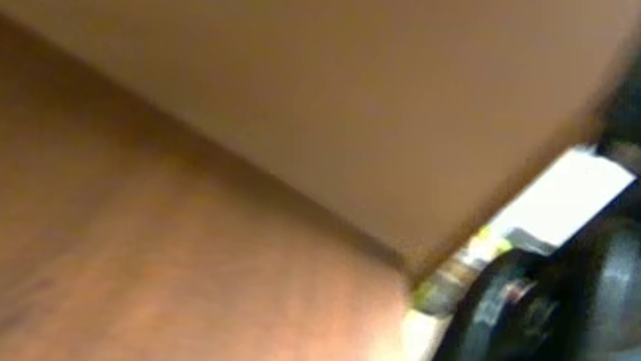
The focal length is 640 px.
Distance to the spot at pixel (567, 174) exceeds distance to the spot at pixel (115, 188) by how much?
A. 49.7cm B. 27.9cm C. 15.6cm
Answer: C.
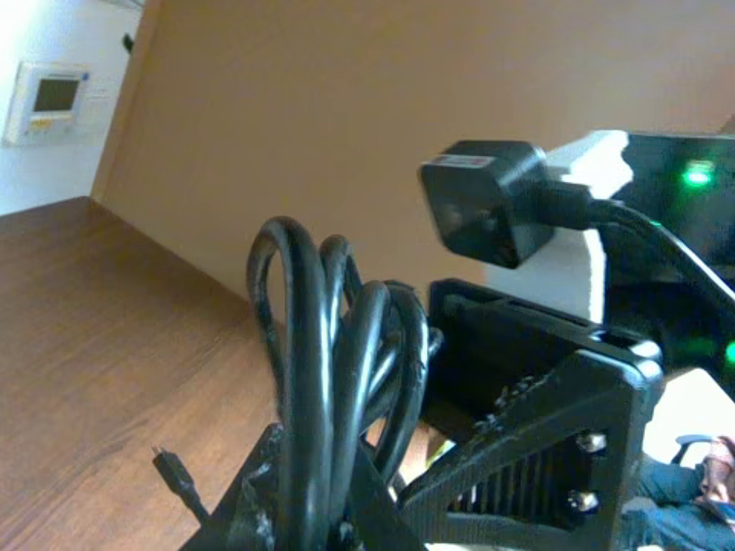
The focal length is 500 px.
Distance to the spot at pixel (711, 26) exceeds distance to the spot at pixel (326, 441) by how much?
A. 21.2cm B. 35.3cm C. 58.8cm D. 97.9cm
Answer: C.
